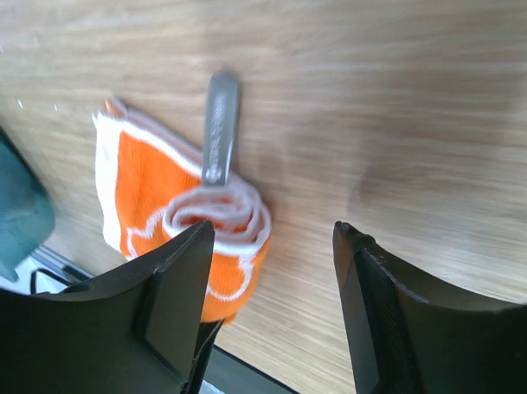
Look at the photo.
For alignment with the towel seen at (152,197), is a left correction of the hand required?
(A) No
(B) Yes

B

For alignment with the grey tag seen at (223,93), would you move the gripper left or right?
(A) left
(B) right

A

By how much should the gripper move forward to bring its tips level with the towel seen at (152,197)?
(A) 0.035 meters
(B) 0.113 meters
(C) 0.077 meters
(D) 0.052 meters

D

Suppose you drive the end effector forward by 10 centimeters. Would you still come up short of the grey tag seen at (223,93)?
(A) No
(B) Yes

A

